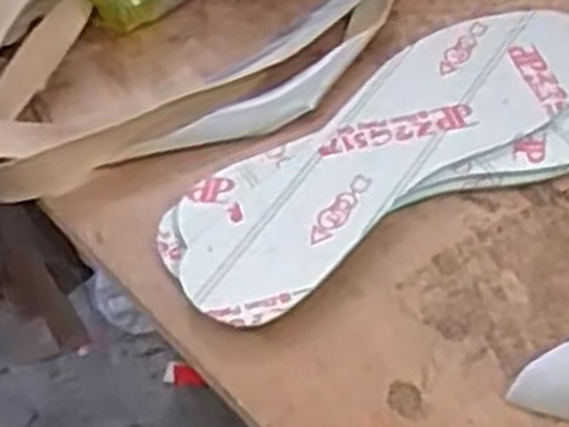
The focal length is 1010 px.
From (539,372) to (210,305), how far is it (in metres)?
0.125

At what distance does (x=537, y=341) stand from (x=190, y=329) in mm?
132

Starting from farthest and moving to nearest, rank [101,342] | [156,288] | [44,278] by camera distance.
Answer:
[101,342] > [44,278] > [156,288]

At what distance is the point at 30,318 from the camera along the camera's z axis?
0.585m

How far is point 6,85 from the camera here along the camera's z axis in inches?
18.45

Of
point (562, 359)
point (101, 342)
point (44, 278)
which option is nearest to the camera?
point (562, 359)

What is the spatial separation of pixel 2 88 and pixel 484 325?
0.242 meters

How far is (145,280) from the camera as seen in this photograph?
411 mm

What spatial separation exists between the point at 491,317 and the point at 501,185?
65 mm

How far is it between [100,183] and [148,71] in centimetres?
7.0

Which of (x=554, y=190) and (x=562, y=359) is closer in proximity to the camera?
(x=562, y=359)

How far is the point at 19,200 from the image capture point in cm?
44.3

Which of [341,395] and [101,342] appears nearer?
[341,395]

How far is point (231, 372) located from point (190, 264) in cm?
4.8

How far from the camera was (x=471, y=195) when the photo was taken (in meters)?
0.422

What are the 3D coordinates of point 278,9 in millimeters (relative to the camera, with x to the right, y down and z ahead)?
(-3, -104, 509)

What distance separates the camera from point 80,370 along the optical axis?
1.223 meters

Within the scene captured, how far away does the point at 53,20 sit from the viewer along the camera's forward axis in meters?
0.483

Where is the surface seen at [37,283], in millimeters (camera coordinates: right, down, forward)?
(-127, 35, 538)

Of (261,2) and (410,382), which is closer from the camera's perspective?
(410,382)

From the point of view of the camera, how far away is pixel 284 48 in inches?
18.56

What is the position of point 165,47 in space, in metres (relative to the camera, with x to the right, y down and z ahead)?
(-0.058, -0.081, 0.496)

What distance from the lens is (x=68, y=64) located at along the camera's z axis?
0.488 meters
